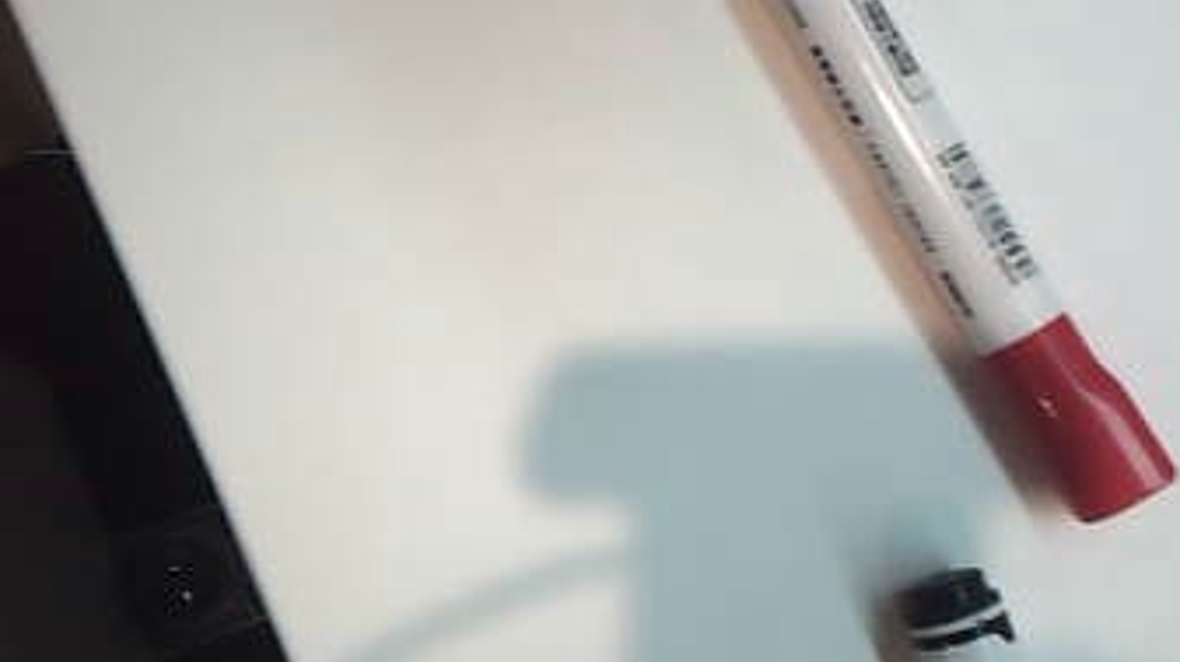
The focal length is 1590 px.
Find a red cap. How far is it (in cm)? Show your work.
Location: (1104, 450)
Opposite edges: (1034, 333), (1132, 503)
Size in the image = √((1132 - 1034)² + (503 - 333)²) = 196 px
True size ≈ 3.0 cm
Distance from the camera = focal length · true size / size in the image = 1590 · 3.0 / 196 = 24.3 cm
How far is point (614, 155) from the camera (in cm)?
26.2
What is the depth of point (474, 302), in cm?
26.4
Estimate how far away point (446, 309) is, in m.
0.264
